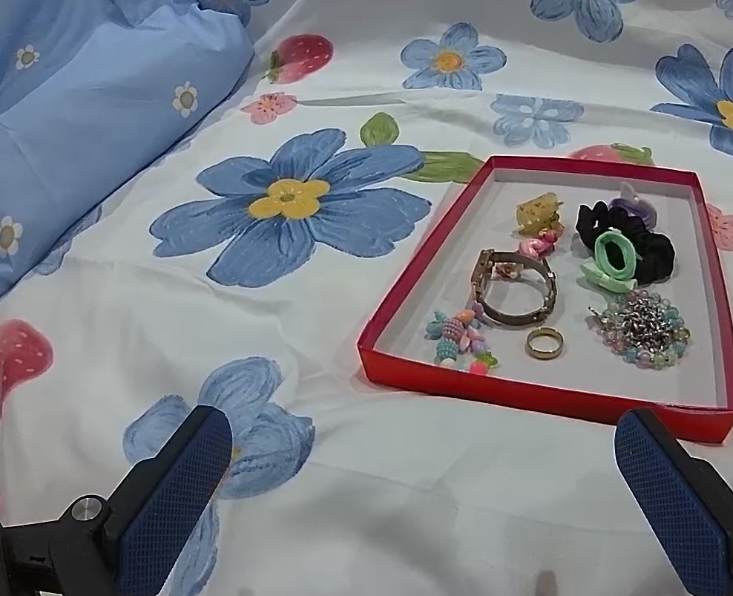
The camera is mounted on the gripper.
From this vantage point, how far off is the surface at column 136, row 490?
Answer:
Estimated at 3.0in.
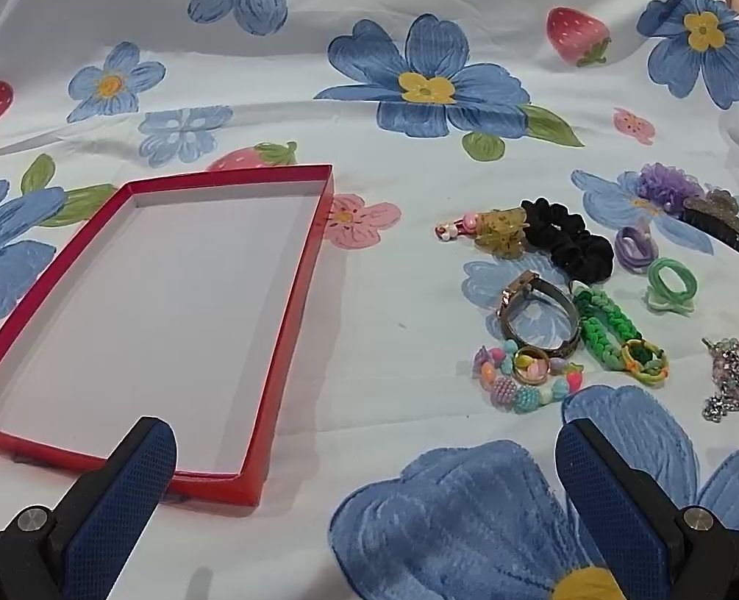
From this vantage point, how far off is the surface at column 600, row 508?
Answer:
Estimated at 3.2in.
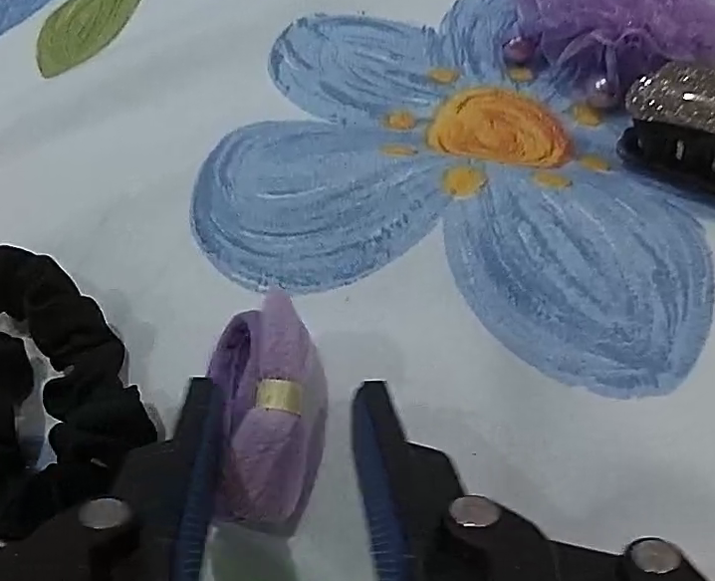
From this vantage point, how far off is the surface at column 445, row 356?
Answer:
Estimated at 5.4in.
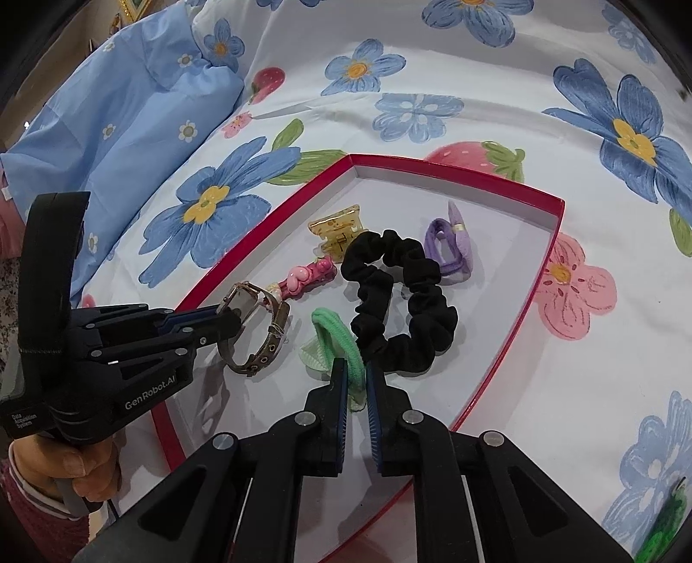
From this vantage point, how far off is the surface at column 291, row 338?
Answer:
Estimated at 6.7in.
